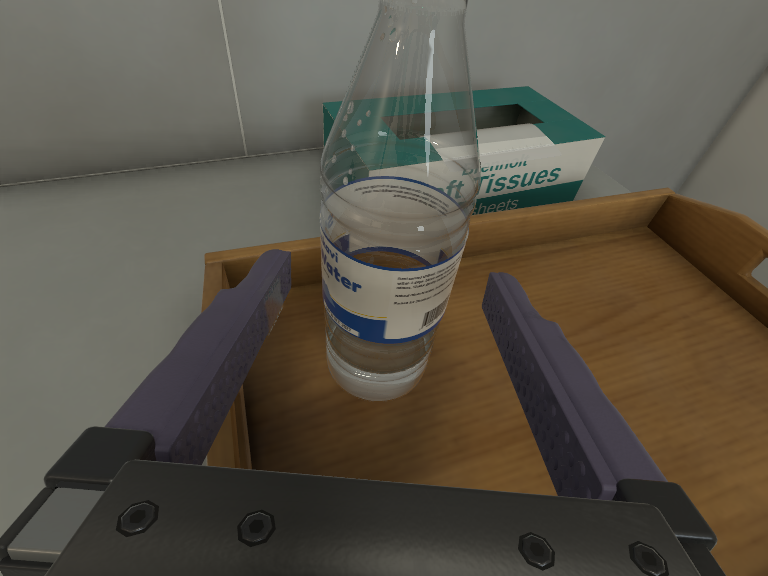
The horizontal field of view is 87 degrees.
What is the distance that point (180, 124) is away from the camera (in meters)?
0.380

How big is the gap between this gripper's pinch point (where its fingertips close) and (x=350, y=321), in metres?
0.030

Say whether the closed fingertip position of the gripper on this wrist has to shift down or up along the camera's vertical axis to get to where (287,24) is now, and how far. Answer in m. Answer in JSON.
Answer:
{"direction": "up", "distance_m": 0.230}

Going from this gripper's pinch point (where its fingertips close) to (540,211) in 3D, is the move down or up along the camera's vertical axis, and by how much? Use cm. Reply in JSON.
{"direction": "up", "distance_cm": 5.8}

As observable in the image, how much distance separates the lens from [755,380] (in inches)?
10.69

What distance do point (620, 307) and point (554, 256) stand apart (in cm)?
6.5

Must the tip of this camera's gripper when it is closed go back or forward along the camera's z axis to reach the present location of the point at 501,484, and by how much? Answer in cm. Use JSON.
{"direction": "forward", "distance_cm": 4.3}

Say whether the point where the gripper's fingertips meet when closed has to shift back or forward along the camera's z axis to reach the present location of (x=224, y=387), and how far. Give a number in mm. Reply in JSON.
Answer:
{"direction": "back", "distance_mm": 70}

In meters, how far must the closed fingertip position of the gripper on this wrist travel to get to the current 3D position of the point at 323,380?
0.104

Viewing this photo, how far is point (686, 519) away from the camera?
0.229 feet

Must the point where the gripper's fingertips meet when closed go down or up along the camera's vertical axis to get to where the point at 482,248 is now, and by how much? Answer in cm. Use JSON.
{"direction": "up", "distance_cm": 2.9}

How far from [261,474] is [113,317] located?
0.270 metres

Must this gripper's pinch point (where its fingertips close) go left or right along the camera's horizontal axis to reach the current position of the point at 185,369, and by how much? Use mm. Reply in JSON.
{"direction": "left", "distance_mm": 47}

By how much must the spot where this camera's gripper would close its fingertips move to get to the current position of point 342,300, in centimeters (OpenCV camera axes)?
(-2.0, 0.9, 1.0)

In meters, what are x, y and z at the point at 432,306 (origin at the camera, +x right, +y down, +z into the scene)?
(0.022, 0.008, 0.179)

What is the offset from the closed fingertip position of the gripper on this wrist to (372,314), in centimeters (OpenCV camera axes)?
(-0.7, 1.5, 0.7)

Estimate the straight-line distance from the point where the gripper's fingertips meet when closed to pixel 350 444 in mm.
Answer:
104

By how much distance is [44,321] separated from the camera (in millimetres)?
266

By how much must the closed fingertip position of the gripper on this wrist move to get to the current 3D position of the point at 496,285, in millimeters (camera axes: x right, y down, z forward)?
(41, 3, -14)

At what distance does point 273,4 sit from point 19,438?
360 millimetres
